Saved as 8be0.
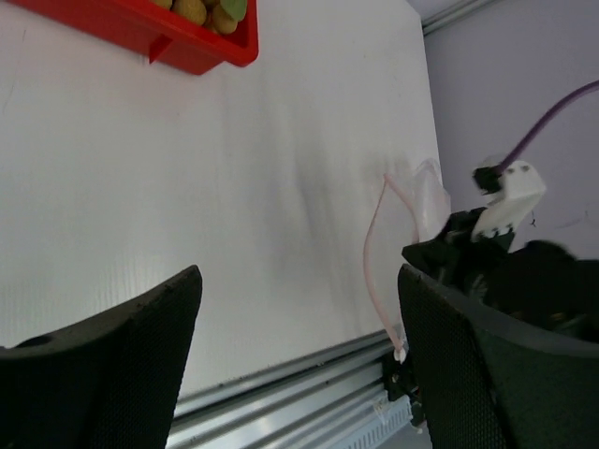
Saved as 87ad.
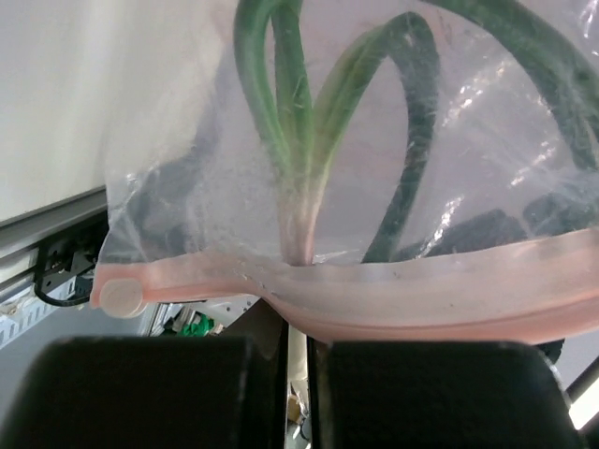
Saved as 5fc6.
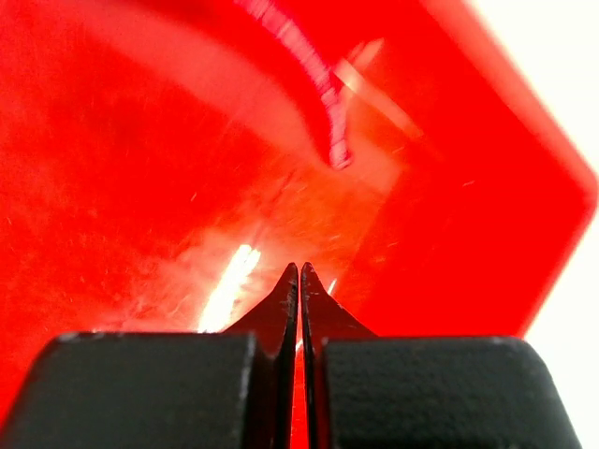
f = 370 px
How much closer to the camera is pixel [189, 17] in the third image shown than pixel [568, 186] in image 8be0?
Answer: 58.9 centimetres
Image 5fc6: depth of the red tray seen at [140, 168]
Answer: ~15.8 centimetres
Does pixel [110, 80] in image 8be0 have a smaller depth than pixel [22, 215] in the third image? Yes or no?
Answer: No
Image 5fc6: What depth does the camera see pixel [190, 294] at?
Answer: ~18.4 centimetres
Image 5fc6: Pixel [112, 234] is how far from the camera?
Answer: ~16.1 centimetres
